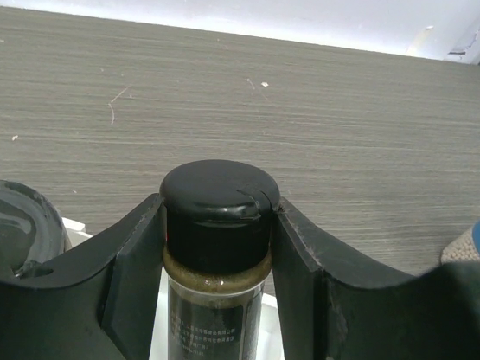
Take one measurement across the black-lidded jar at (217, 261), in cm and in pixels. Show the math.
Actual size ≈ 3.6 cm
Endpoints: (163, 261), (270, 261)
Size in pixels = 270 − 163 = 107 px
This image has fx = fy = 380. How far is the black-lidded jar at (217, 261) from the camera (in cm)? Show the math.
Distance from the camera = focal length × actual size ÷ size in pixels = 380 × 3.6 ÷ 107 = 12.8 cm
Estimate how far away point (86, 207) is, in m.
0.278
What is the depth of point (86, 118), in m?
0.339
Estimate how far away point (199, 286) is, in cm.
12.1
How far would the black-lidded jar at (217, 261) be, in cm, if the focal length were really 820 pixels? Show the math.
Distance from the camera = focal length × actual size ÷ size in pixels = 820 × 3.6 ÷ 107 = 27.6 cm
